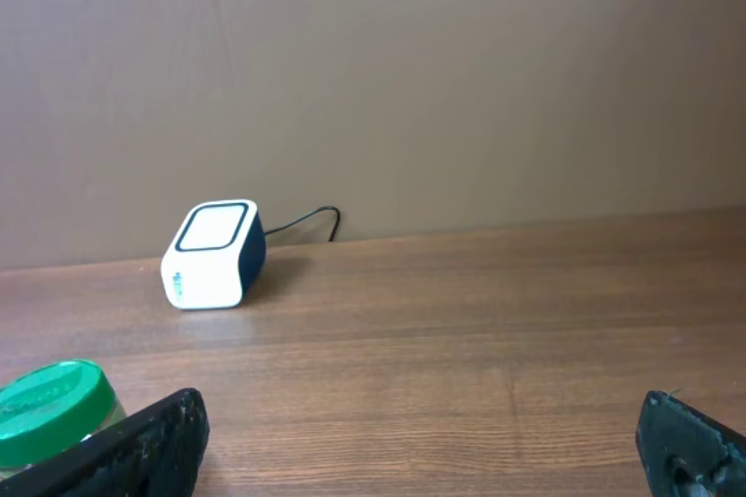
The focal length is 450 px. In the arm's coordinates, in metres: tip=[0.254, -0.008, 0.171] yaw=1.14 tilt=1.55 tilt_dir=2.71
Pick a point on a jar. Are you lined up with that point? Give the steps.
Jar: at (47, 412)
Spot straight below the gripper: below the picture
Error right in the picture ~ -0.220 m
Error up in the picture ~ 0.113 m
Picture right, in the arm's axes = (cos(yaw), sin(yaw)) = (cos(1.14), sin(1.14)) = (0.418, 0.909)
Picture up, in the arm's axes = (-sin(yaw), cos(yaw)) = (-0.909, 0.418)
Move = error right * picture right + error up * picture up = -0.220 * (0.418, 0.909) + 0.113 * (-0.909, 0.418) = (-0.195, -0.153) m
New position = tip + move = (0.254, -0.008) + (-0.195, -0.153) = (0.059, -0.161) m
Distance to move = sqrt((-0.195)**2 + (-0.153)**2) = 0.248 m
Lined up (within 0.02 m)? 0.248 >= 0.02, so no
